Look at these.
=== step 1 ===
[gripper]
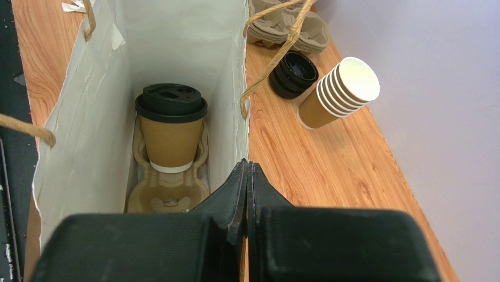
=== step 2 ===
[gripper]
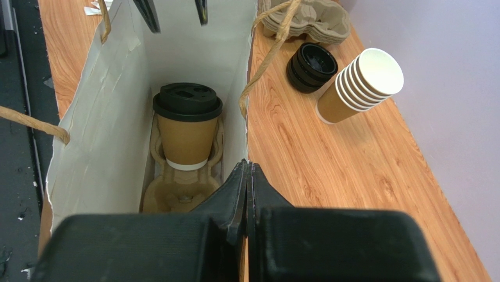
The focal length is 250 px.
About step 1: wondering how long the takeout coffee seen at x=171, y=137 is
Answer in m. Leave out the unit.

0.118

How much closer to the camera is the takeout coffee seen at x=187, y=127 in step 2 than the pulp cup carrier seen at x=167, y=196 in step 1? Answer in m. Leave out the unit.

0.046

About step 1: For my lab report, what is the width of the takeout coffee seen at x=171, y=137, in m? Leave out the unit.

0.071

